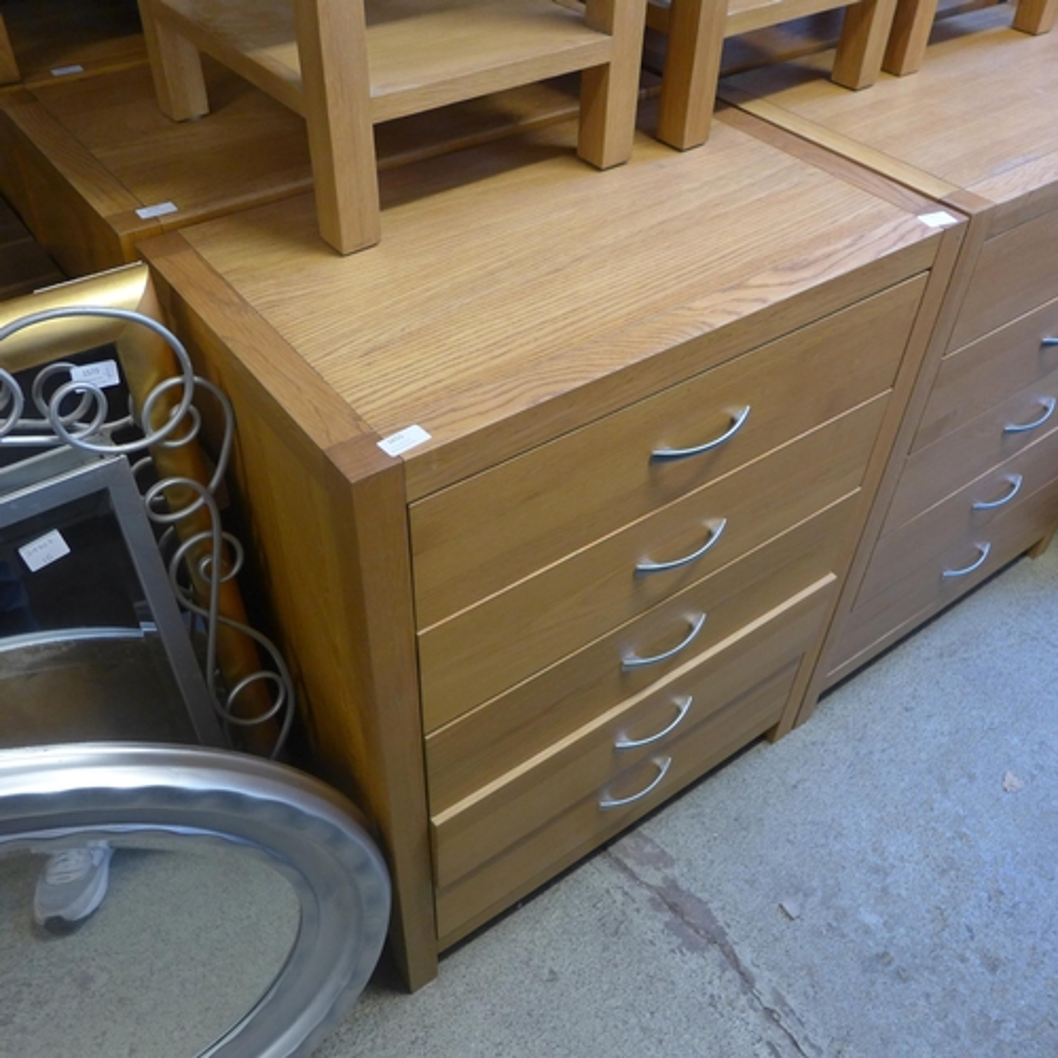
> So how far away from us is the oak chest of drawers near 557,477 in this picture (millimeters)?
I'd say 1640 mm.
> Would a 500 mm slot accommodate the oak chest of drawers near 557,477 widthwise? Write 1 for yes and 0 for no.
0
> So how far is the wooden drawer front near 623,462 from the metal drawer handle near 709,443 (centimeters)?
Approximately 12.2 cm.
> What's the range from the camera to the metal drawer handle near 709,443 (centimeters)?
I'd estimate 176.1 cm.
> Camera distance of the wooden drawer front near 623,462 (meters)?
The wooden drawer front near 623,462 sits about 1.696 m away.
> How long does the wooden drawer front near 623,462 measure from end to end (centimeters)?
Looks like 61.7 cm.
